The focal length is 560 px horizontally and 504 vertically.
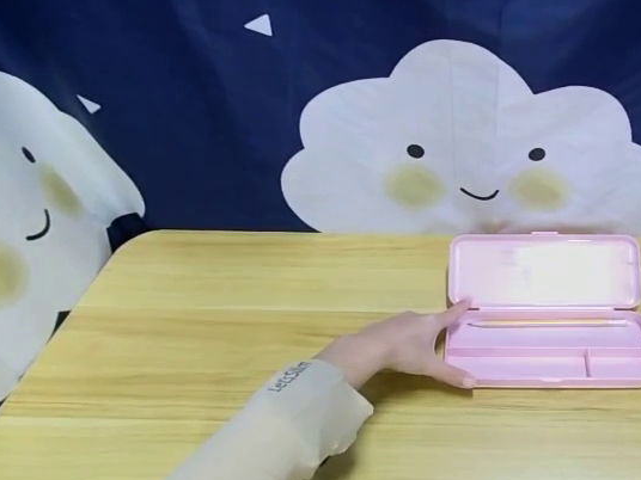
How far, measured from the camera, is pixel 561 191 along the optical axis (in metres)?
0.58

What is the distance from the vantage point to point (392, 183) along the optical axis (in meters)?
0.64

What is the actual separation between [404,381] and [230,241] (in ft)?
1.02

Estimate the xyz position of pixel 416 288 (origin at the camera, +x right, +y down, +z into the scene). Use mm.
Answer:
(101, 59, 618)

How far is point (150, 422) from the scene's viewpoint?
569mm

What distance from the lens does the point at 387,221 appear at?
2.223 ft

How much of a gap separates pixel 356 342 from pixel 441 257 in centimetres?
23.3

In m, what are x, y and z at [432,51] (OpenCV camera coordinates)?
(0.098, -0.189, 0.507)

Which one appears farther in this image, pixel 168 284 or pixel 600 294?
pixel 168 284

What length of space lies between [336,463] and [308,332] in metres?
0.17

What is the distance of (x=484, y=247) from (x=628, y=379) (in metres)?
0.21

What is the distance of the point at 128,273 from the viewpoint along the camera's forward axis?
2.365 feet

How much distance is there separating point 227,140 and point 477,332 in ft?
1.12

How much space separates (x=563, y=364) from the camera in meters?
0.48

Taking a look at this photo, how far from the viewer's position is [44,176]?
27.54 inches

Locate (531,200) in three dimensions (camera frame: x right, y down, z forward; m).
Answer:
(0.229, -0.052, 0.598)

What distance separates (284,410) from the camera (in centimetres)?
37.5

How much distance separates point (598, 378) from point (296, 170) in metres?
0.40

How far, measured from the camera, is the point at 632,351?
0.48 m
